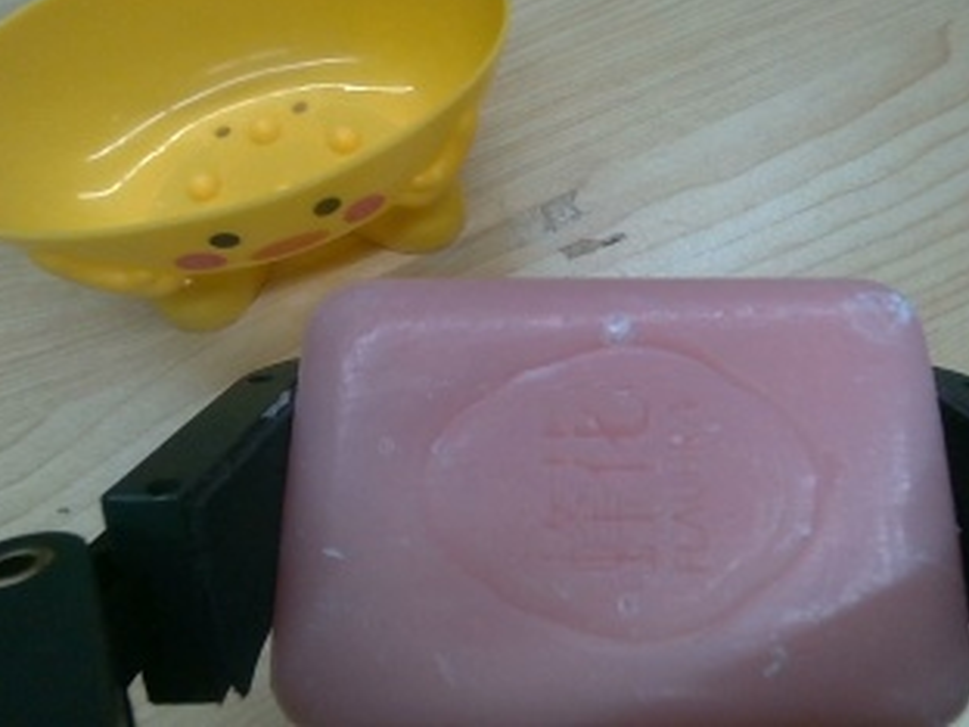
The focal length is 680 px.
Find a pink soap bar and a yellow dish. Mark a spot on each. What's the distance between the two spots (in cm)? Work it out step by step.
Pink soap bar: pixel (622, 532), depth ≈ 7.0 cm
Yellow dish: pixel (178, 128), depth ≈ 17.1 cm
Gap across the image ≈ 12.6 cm
Depth gap = 17.1 - 7.0 = 10.1 cm
Straight-line distance = √(gap across the image² + depth gap²) = √(12.6² + 10.1²) = 16.1 cm
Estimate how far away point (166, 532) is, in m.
0.06
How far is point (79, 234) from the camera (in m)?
0.13
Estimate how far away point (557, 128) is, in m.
0.20
